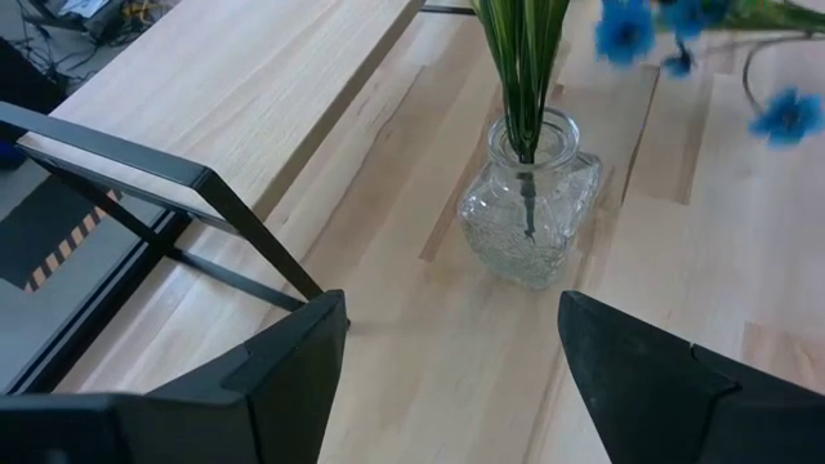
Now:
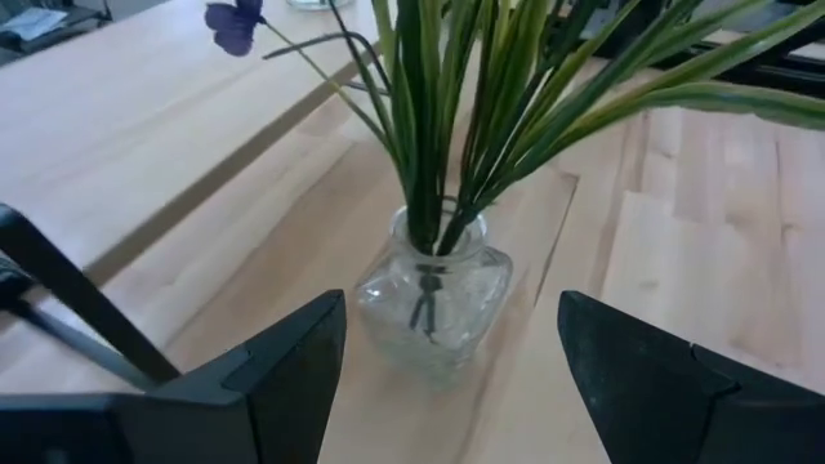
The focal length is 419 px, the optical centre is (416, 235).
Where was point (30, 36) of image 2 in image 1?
[89, 13]
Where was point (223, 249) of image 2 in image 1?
[323, 186]
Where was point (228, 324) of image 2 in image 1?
[342, 249]
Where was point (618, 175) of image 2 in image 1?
[706, 58]
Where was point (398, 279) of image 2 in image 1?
[498, 188]
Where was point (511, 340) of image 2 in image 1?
[600, 238]
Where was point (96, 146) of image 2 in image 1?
[223, 107]
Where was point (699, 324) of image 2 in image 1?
[801, 204]
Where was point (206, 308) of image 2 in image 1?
[321, 238]
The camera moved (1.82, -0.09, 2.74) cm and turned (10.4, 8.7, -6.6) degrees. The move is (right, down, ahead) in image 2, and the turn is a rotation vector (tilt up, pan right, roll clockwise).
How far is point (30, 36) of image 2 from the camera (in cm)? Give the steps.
Match in image 1: (89, 13)
Lens distortion: small
With the camera's turn undone = (89, 13) rotated by (-10.4, -8.7, 6.6) degrees = (36, 41)
Parallax in x = 36 - 30 = 6 px, too small to triangulate
Depth ~ 221.6 cm
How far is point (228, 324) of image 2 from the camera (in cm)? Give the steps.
Match in image 1: (342, 249)
Lens distortion: small
With the camera's turn undone = (342, 249) rotated by (-10.4, -8.7, 6.6) degrees = (266, 316)
Parallax in x = 266 - 228 = 38 px
Pixels from centre = 266 - 416 = -150 px
Depth = (focal length * move right - pixels from centre * move ahead) / parallax = (419 * 1.82 - (-150) * 2.74) / 38 = (762.58 - (-411)) / 38 = 1173.58 / 38 = 30.9 cm
